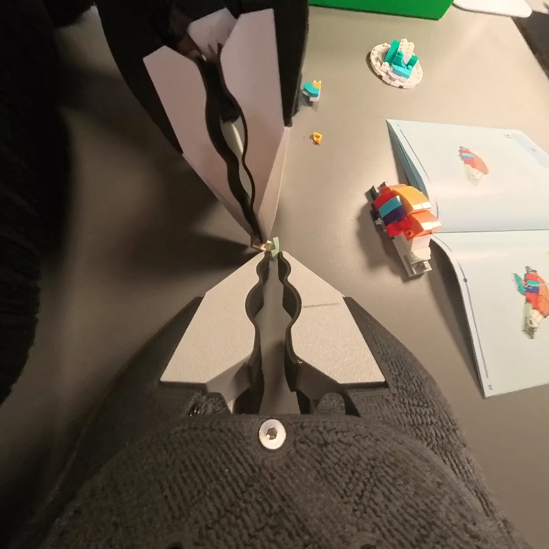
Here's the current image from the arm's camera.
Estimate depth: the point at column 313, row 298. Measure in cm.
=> 9.5 cm
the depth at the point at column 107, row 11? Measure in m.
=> 0.098 m
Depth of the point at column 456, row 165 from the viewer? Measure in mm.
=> 210 mm
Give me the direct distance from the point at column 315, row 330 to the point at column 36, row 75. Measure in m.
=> 0.200 m
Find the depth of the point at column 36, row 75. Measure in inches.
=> 5.0 in
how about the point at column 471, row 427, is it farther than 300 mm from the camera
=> nope
